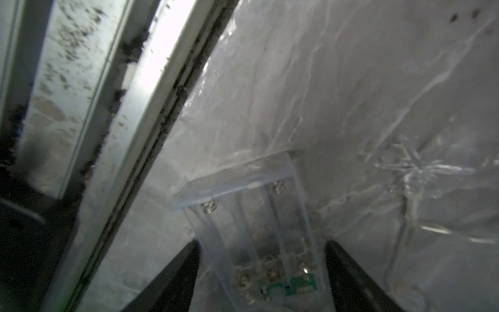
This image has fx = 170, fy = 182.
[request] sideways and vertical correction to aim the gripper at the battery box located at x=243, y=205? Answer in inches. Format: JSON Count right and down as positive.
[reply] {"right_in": -0.3, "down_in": -1.1}
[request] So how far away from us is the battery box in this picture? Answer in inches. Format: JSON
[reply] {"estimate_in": 3.4}
